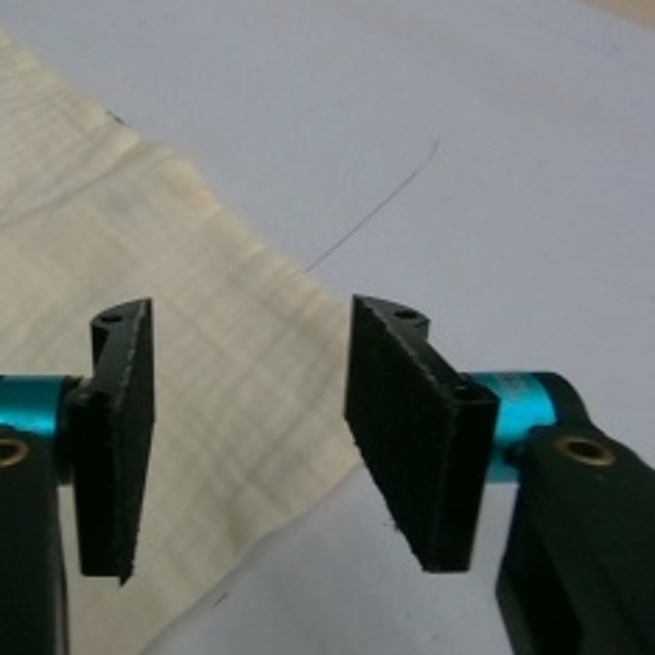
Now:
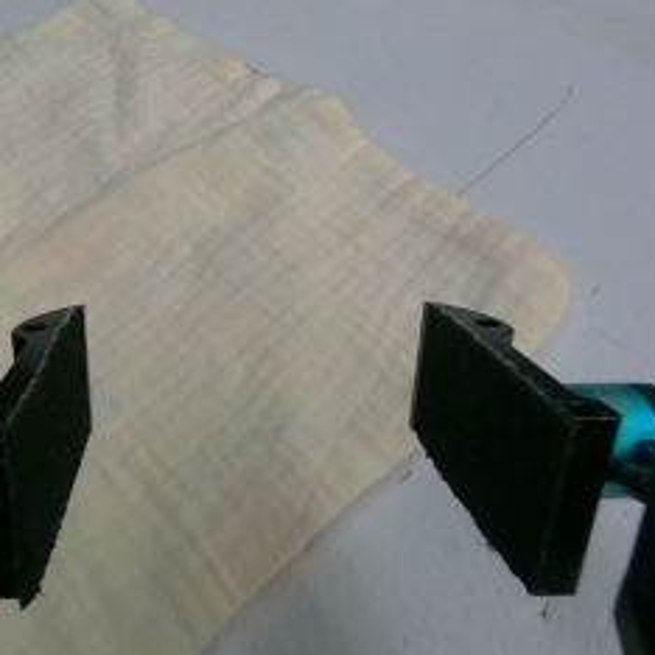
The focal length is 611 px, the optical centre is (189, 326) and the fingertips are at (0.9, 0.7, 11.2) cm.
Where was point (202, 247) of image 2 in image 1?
[39, 331]
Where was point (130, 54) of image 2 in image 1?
out of view
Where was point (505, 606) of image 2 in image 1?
out of view
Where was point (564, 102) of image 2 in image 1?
[429, 157]
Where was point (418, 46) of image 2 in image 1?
[286, 91]
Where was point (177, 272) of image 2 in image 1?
[10, 361]
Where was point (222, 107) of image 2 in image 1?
[78, 161]
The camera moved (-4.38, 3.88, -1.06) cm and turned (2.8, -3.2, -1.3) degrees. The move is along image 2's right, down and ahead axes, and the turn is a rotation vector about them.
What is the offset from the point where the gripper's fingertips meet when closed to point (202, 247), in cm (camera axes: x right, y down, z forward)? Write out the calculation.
Same point in image 1: (39, 331)
Lens distortion: small
Corrected for the turn = (39, 331) rotated by (-2.8, 3.2, 1.3) degrees = (74, 358)
Disparity in x = 74 - 202 = -128 px
Pixels from centre = 74 - 189 = -115 px
Depth = (focal length * move right - pixels from centre * move ahead) / disparity = (611 * (-4.38) - (-115) * (-1.06)) / (-128) = (-2676.18 - 121.9) / (-128) = -2798.08 / (-128) = 21.9 cm
Right of the camera = (x - centre x) * depth / focal length = (202 - 189) * 21.9 / 611 = 0.5 cm
Down from the camera = (y - centre y) * depth / focal length = (247 - 326) * 21.9 / 611 = -2.8 cm
From the fingertips = (right, down, depth) - fingertips = (0.5, -2.8, 21.9) - (0.9, 0.7, 11.2) = (-0.4, -3.5, 10.7) cm
If I closed now, would that point be between the fingertips? no
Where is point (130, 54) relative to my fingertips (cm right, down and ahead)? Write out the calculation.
Same point in image 1: out of view, so can't triangulate
Estimated depth ≈ 29.4 cm
Right of the camera = (x - centre x) * depth / focal length = (130 - 189) * 29.4 / 611 = -2.8 cm
Down from the camera = (y - centre y) * depth / focal length = (54 - 326) * 29.4 / 611 = -13.1 cm
From the fingertips = (right, down, depth) - fingertips = (-2.8, -13.1, 29.4) - (0.9, 0.7, 11.2) = (-3.7, -13.8, 18.2) cm
If I closed now, would that point be between the fingertips? no
